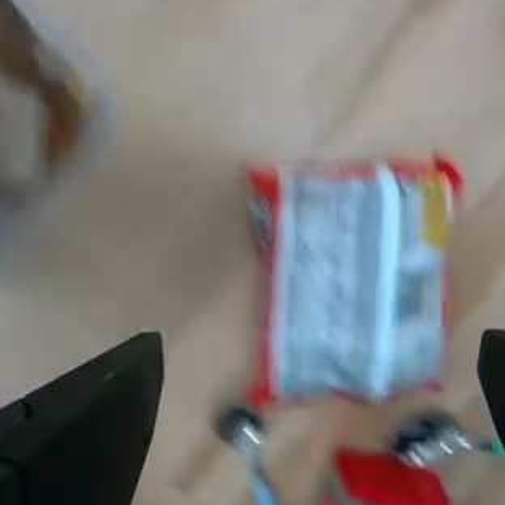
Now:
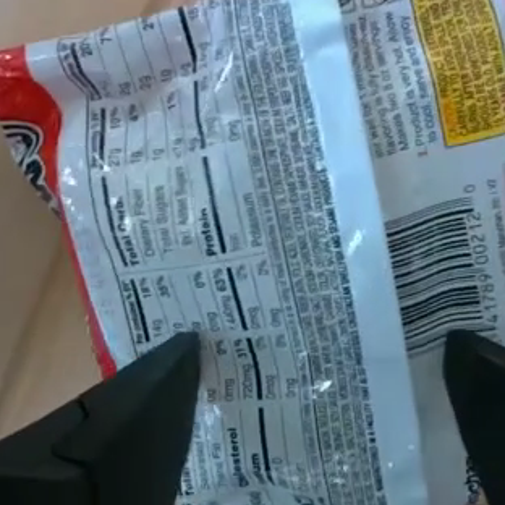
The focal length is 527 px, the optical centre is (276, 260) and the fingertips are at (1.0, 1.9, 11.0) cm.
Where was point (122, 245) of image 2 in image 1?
[298, 260]
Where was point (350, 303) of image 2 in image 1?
[378, 296]
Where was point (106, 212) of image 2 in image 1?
[295, 246]
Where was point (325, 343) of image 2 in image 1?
[365, 306]
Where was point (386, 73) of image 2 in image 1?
[411, 218]
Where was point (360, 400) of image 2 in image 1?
[372, 330]
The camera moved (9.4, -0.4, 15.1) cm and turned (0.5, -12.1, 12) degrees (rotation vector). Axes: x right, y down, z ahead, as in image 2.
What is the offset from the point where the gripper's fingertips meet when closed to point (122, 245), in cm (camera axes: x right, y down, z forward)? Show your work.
In image 1: (298, 260)
Lens distortion: small
With the camera's turn undone = (298, 260) rotated by (-0.5, 12.1, -12) degrees = (411, 248)
Parallax in x = 411 - 122 = 289 px
Pixels from centre = 411 - 276 = 135 px
Depth = (focal length · move right - pixels from centre · move ahead) / parallax = (527 · 9.4 - 135 · 15.1) / 289 = (4953.8 - 2038.5) / 289 = 2915.3 / 289 = 10.1 cm
Right of the camera = (x - centre x) · depth / focal length = (122 - 276) · 10.1 / 527 = -3.0 cm
Down from the camera = (y - centre y) · depth / focal length = (245 - 260) · 10.1 / 527 = -0.3 cm
From the fingertips = (right, down, depth) - fingertips = (-3.0, -0.3, 10.1) - (1.0, 1.9, 11.0) = (-4.0, -2.2, -0.9) cm
Would the fingertips close on that exact spot? no
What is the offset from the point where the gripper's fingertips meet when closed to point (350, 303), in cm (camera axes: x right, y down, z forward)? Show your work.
In image 1: (378, 296)
Lens distortion: small
With the camera's turn undone = (378, 296) rotated by (-0.5, 12.1, -12) degrees = (506, 268)
Parallax in x = 506 - 350 = 156 px
Pixels from centre = 506 - 276 = 230 px
Depth = (focal length · move right - pixels from centre · move ahead) / parallax = (527 · 9.4 - 230 · 15.1) / 156 = (4953.8 - 3473) / 156 = 1480.8 / 156 = 9.5 cm
Right of the camera = (x - centre x) · depth / focal length = (350 - 276) · 9.5 / 527 = 1.3 cm
Down from the camera = (y - centre y) · depth / focal length = (303 - 260) · 9.5 / 527 = 0.8 cm
From the fingertips = (right, down, depth) - fingertips = (1.3, 0.8, 9.5) - (1.0, 1.9, 11.0) = (0.3, -1.1, -1.5) cm
Would the fingertips close on that exact spot? maybe
